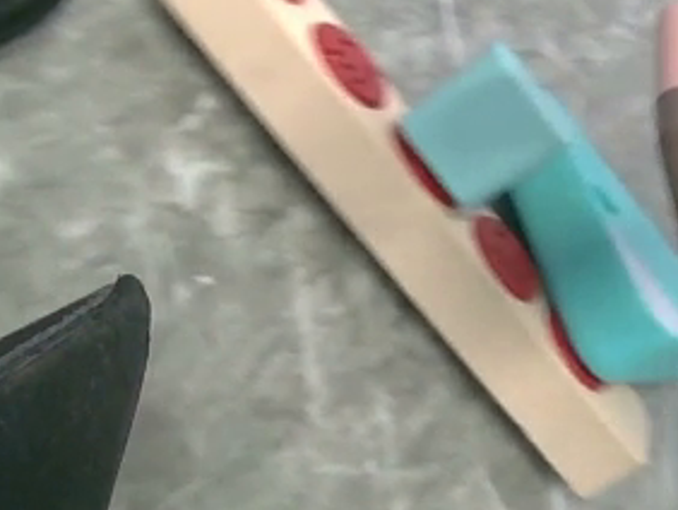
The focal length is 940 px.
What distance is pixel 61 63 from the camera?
1.009 feet

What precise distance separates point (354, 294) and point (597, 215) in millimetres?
96

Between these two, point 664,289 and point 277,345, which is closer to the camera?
point 277,345

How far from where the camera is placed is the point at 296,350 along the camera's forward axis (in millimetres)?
323

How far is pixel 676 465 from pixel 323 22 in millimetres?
253

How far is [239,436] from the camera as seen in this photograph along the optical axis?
0.985 ft

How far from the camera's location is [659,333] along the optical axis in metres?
0.322

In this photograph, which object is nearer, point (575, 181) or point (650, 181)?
point (575, 181)

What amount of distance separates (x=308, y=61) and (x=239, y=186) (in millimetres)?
51

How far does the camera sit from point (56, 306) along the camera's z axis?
282mm

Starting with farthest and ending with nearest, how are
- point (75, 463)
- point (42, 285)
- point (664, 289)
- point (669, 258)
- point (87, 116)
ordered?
point (669, 258)
point (664, 289)
point (87, 116)
point (42, 285)
point (75, 463)

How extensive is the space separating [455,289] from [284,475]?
8.5 cm

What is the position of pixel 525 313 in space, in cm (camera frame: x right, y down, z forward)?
(6.6, 2.1, 33.1)

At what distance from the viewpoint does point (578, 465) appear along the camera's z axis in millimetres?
345

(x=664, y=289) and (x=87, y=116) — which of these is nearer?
(x=87, y=116)

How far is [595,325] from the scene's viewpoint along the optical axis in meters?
0.329

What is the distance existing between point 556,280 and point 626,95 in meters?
0.194

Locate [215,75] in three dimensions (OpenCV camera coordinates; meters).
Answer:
(-0.044, -0.064, 0.341)

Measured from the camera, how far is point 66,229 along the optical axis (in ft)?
0.953

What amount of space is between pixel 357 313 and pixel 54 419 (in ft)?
0.737

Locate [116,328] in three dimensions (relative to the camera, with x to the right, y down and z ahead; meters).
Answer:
(-0.032, 0.010, 0.142)

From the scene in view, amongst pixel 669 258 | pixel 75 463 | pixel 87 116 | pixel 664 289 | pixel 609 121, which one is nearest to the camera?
pixel 75 463

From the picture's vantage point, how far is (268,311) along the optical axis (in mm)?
322
